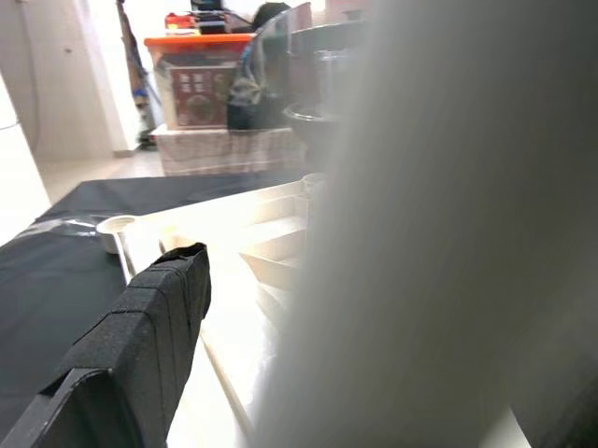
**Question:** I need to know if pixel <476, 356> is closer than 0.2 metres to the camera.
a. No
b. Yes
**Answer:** b. Yes

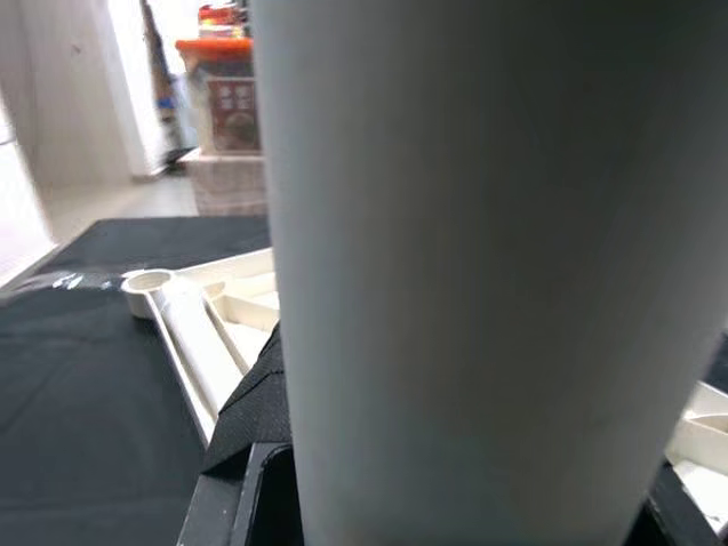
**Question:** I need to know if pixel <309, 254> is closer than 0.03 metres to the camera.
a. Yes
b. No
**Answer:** b. No

